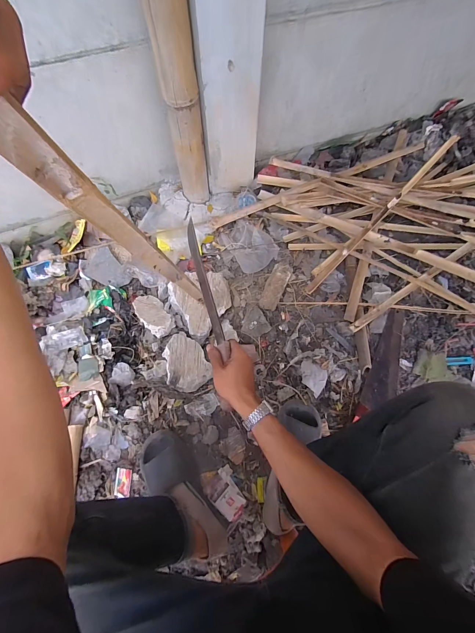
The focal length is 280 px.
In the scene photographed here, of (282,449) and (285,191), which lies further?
(285,191)

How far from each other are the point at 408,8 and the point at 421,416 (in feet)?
3.513

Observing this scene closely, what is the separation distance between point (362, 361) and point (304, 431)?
0.274 m

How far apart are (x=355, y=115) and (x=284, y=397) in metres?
1.044

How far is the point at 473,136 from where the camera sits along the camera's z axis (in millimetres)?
1112

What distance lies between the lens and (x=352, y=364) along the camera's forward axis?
0.830 meters

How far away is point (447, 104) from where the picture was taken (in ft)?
3.614

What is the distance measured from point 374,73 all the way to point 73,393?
1.365 m

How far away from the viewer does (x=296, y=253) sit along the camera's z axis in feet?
3.223

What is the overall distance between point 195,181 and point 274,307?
48.9cm

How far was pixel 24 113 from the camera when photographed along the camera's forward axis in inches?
5.89

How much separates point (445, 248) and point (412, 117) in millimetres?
588

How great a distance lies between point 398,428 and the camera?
41.5cm

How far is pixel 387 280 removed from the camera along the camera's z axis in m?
0.944

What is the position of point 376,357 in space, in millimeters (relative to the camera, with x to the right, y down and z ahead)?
(415, 122, 838)

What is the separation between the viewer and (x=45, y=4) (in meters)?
0.554

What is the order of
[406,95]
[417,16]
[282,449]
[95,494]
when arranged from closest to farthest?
1. [282,449]
2. [95,494]
3. [417,16]
4. [406,95]

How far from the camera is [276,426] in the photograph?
17.52 inches

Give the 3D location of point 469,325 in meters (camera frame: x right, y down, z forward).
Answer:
(0.725, 0.027, 0.875)

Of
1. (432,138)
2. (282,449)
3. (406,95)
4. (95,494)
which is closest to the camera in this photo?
(282,449)

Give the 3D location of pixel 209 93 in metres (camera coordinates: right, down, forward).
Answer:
(-0.073, -0.592, 0.743)

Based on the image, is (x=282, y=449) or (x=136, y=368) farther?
(x=136, y=368)

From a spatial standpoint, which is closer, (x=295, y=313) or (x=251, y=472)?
(x=251, y=472)
